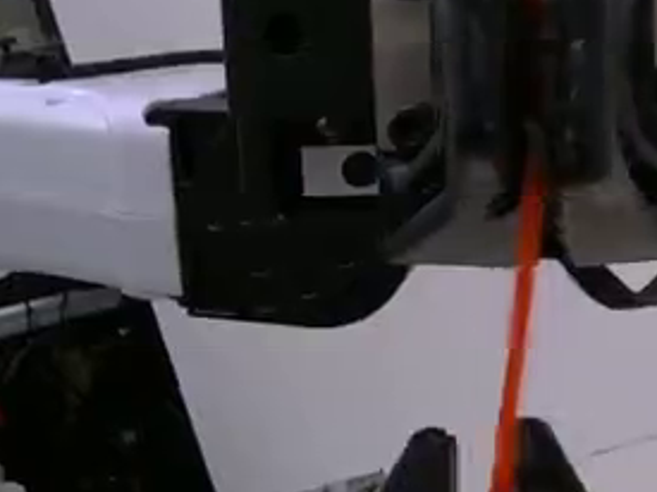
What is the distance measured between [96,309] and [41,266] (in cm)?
156.5

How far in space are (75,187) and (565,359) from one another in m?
0.650

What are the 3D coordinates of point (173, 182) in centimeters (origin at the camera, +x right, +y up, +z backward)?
(-3.8, 1.7, -24.6)

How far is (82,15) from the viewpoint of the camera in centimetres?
80.1

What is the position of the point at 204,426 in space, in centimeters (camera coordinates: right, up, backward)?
(-10.7, -15.9, -89.3)

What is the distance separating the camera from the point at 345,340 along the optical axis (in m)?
0.853

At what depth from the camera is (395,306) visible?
0.839 metres

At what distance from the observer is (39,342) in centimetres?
188.6

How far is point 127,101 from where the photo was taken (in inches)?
9.98

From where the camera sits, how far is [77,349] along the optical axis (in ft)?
6.193

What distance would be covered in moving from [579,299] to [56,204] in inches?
24.83

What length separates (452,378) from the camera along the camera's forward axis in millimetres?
852

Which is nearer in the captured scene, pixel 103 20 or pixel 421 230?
pixel 421 230

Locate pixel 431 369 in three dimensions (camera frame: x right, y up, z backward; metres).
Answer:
(0.093, -0.109, -0.852)

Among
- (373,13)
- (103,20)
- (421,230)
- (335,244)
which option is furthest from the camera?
(103,20)

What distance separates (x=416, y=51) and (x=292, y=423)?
0.767 metres

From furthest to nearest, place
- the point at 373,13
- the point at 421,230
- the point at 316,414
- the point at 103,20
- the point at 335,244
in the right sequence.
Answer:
the point at 316,414, the point at 103,20, the point at 335,244, the point at 373,13, the point at 421,230

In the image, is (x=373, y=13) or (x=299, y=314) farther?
(x=299, y=314)

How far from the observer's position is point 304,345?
85.8 cm

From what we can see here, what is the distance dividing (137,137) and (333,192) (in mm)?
98

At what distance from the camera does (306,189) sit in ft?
0.541

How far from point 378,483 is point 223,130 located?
0.688 m

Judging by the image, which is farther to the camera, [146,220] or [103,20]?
[103,20]
